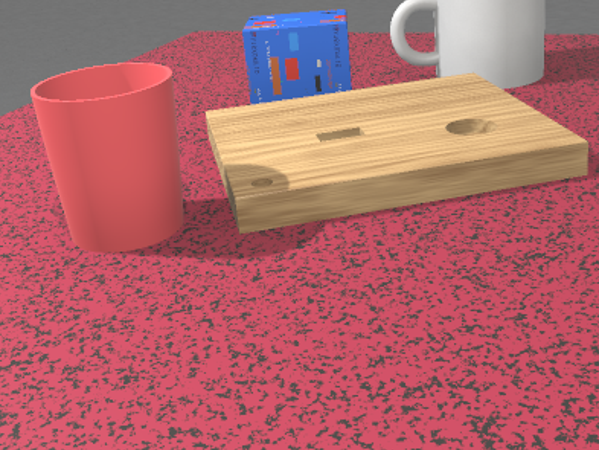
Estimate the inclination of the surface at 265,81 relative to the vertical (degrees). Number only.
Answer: 0
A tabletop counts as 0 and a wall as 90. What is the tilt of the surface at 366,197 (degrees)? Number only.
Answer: 90
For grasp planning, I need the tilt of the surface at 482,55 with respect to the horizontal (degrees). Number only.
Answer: 90
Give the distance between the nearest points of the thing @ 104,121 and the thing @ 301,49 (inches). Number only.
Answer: 5.3
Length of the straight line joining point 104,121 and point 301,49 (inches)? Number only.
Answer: 8.1
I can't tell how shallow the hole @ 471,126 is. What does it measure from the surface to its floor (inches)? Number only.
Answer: 0.3
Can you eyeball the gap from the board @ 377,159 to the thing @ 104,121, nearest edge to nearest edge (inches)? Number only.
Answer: 0.9
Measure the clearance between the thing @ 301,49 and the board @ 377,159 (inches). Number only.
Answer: 0.3
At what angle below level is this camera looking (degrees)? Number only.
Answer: 25
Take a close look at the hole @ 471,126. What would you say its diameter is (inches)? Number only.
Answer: 1.1
